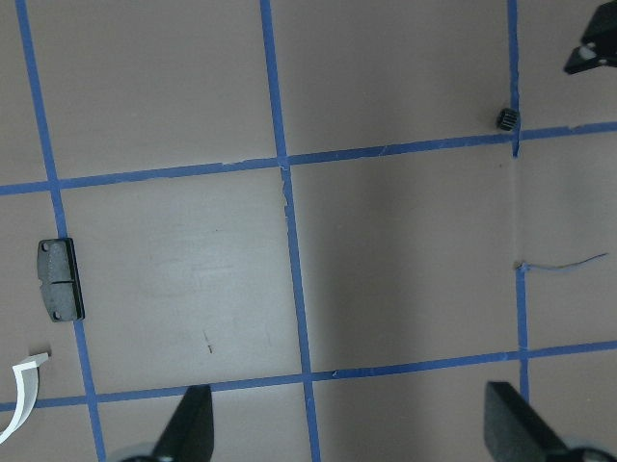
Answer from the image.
[request] the depth at the point at 172,130? No need to be exact.
[reply] approx. 0.46 m
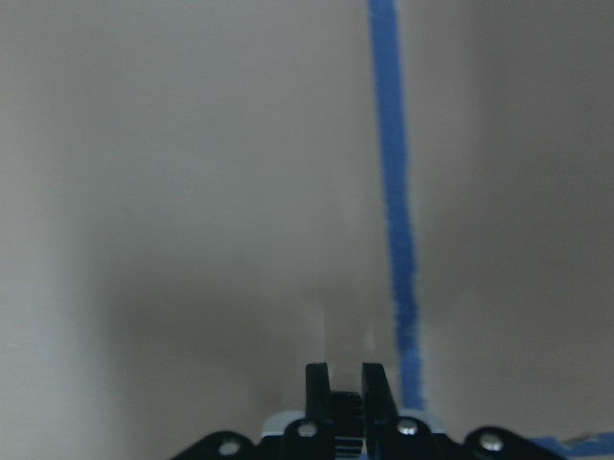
[request] the depth at the point at 100,39? No need to be exact.
[reply] approx. 0.16 m
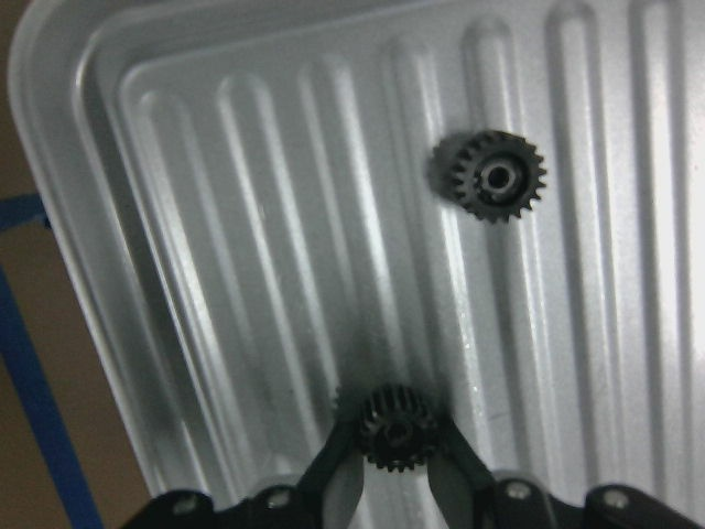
[request] the depth at the point at 122,419? No need to be exact.
[reply] approx. 0.15 m
